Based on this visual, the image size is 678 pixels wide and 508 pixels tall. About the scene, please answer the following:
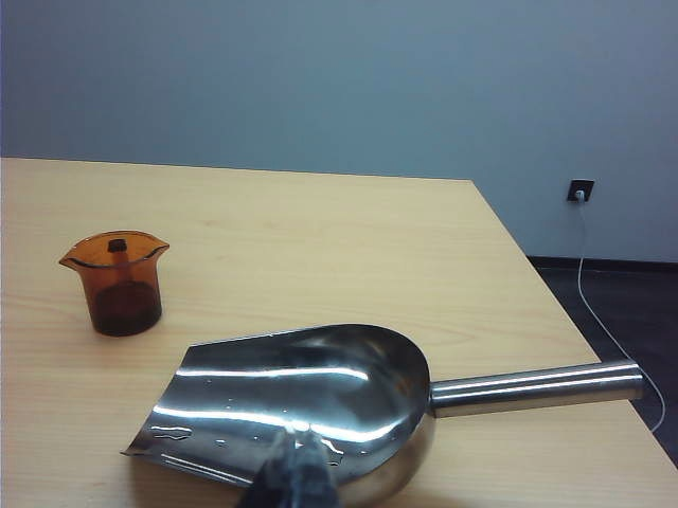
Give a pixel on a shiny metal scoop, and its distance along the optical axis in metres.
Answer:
[308,397], 0.294 metres

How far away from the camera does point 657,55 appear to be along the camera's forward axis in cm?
173.3

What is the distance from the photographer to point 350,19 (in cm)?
161.3

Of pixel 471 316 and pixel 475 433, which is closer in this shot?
pixel 475 433

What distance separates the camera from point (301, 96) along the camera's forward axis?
1719 mm

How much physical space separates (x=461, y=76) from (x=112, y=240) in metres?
1.60

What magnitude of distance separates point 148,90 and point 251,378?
5.453 ft

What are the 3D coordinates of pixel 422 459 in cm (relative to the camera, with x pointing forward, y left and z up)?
(24.2, -3.9, -10.4)

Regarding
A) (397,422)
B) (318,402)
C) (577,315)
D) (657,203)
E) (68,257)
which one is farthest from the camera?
(657,203)

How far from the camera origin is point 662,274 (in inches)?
86.10

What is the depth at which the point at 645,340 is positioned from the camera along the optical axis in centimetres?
174.7

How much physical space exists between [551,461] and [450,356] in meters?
0.10

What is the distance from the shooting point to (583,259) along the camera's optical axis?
6.955 ft

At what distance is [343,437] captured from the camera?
0.28 meters

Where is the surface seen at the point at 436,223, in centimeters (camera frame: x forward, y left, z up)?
(58.0, -11.1, 3.5)

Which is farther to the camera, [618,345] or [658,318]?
[658,318]

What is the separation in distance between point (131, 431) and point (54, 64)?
5.871 feet

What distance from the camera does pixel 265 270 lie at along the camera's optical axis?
1.505 feet
